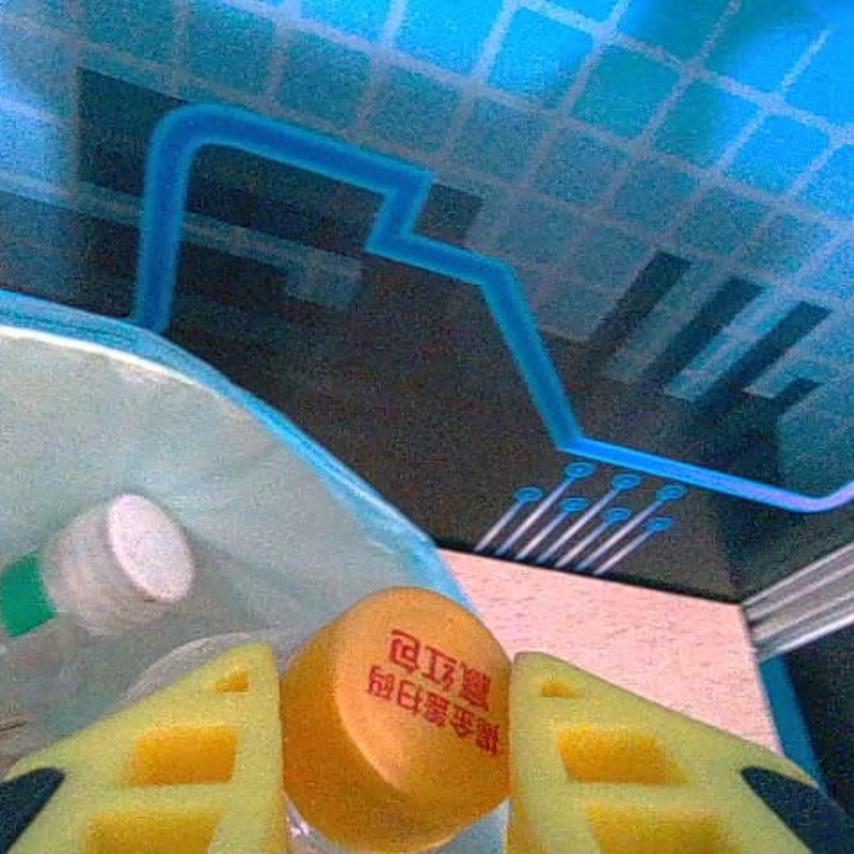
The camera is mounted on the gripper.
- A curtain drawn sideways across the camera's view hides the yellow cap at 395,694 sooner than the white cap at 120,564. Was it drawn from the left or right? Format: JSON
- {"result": "right"}
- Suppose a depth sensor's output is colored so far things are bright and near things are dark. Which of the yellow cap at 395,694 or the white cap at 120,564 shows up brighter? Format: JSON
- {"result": "the white cap"}
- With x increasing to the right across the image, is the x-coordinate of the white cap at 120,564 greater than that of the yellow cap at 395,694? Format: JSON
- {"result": "no"}
